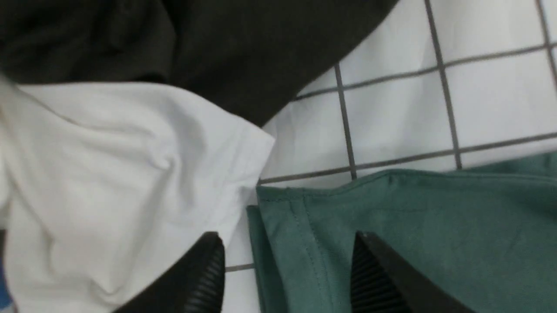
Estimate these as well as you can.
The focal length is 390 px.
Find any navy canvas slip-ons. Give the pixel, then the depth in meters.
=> Not found.
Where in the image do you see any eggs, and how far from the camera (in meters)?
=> No eggs in this image.
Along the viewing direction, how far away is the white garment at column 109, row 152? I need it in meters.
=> 0.169
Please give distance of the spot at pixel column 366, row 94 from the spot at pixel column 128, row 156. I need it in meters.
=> 0.113
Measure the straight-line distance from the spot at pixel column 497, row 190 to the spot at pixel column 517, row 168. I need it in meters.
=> 0.013
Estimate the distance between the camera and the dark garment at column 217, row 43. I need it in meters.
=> 0.168
